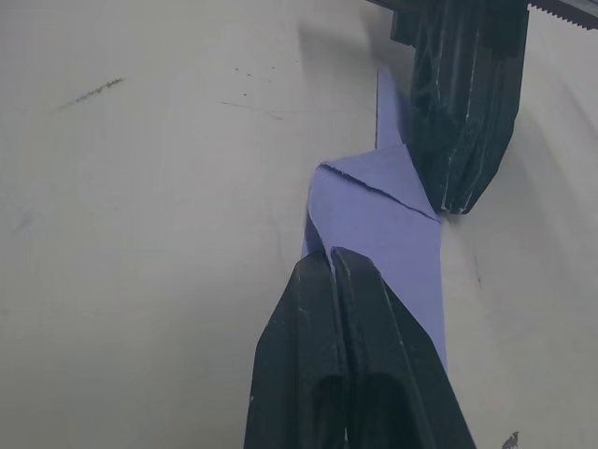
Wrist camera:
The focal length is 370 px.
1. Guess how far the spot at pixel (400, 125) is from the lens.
Depth: 5.3 in.
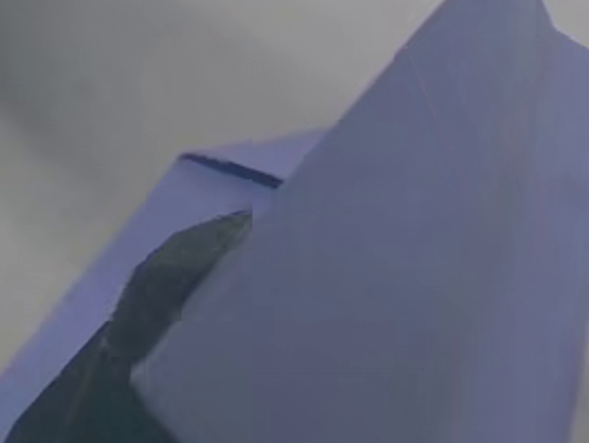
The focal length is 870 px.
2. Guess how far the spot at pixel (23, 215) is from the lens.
Depth: 5.4 in.
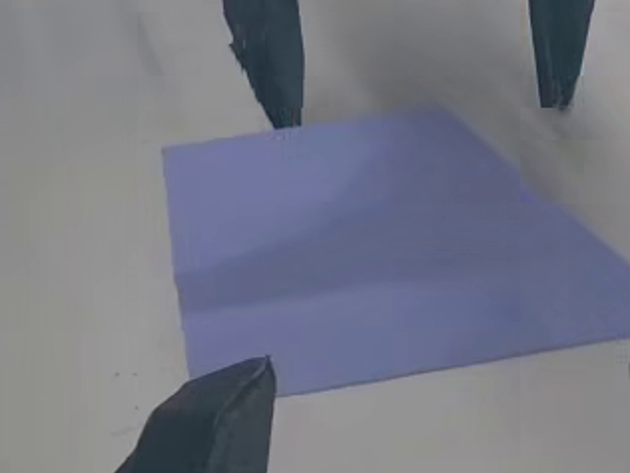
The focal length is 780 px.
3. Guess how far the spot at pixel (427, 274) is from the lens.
Depth: 8.5 in.
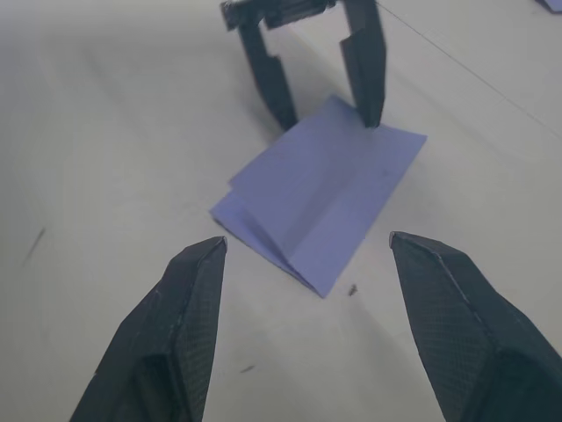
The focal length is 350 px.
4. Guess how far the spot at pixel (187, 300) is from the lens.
Depth: 2.7 in.
